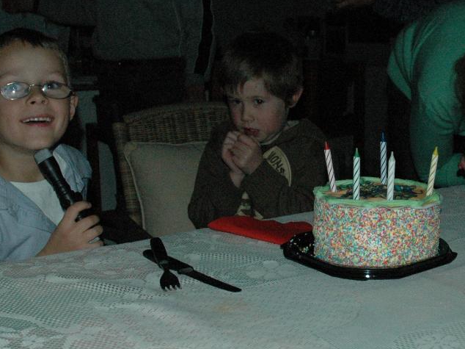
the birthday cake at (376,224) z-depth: 1.38 meters.
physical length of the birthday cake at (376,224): 0.19 meters.
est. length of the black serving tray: 0.26 meters.
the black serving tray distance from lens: 1.44 meters.
